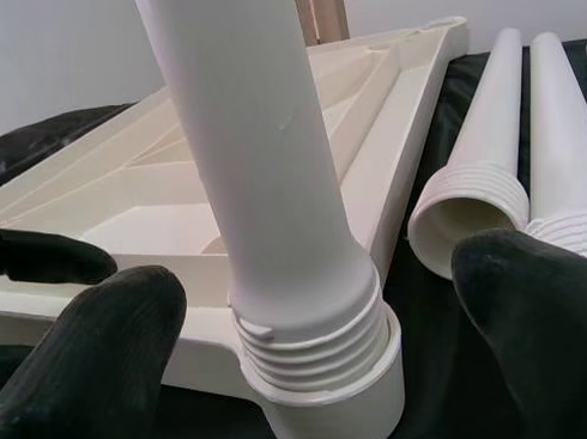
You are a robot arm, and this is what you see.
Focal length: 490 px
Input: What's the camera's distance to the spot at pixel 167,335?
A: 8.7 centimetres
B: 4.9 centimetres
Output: A
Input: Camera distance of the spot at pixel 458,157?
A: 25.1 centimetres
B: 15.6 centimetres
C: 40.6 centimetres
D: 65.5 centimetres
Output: A
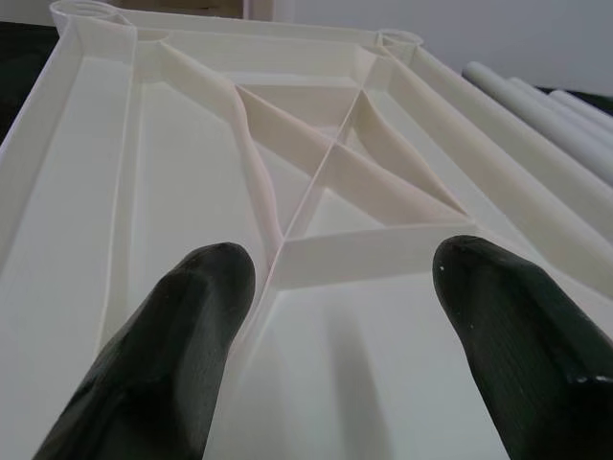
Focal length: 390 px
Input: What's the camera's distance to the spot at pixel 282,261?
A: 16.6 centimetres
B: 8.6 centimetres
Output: A
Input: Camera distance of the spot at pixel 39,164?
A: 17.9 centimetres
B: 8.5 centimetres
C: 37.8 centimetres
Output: A
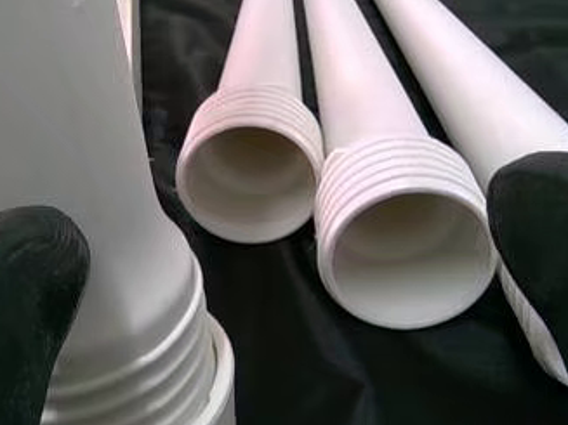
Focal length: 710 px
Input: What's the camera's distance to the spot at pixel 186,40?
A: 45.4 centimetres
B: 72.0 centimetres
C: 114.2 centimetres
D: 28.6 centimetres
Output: A
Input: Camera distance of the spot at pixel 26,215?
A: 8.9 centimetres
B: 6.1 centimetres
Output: A
